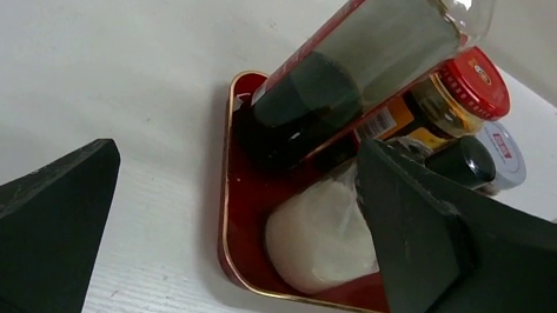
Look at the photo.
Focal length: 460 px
From the camera, how far is the tray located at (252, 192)?
a: 8 inches b: 3 inches c: 12 inches d: 5 inches
c
